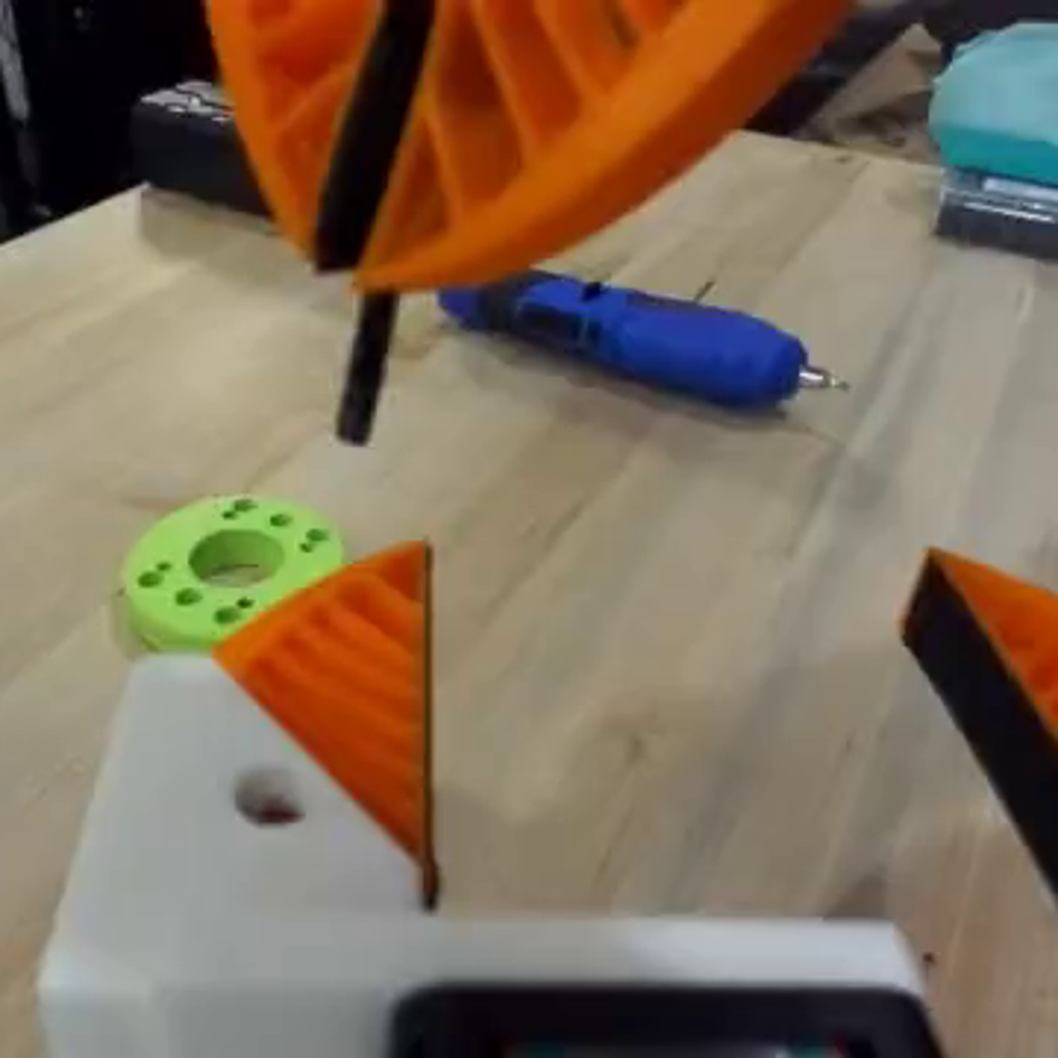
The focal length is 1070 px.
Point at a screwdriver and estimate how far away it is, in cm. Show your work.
Pixel: (700, 351)
Edge pixels: (633, 377), (652, 297)
Size in the image = sqrt((652 - 633)^2 + (377 - 297)^2) = 82 px
Real size ≈ 4.2 cm
Distance from the camera = focal length * real size / size in the image = 1070 * 4.2 / 82 = 54.8 cm
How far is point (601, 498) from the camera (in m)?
0.495
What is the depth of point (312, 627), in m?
0.168
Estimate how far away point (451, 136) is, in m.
0.109
